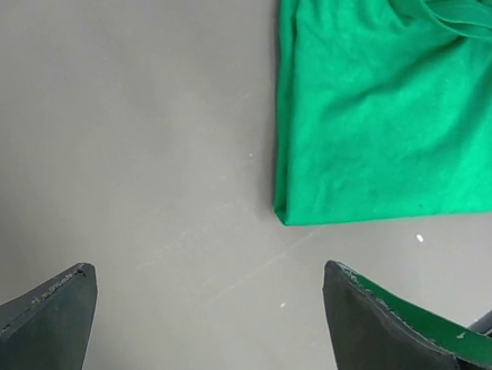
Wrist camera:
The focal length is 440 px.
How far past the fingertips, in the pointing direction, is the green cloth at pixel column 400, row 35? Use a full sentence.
The forward distance from the fingertips along the tool axis to the green cloth is 10 inches.
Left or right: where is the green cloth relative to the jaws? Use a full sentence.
Measured against the claw, the green cloth lies right.
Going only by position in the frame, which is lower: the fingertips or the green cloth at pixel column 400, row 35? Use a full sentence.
In the frame, the fingertips appear lower than the green cloth at pixel column 400, row 35.
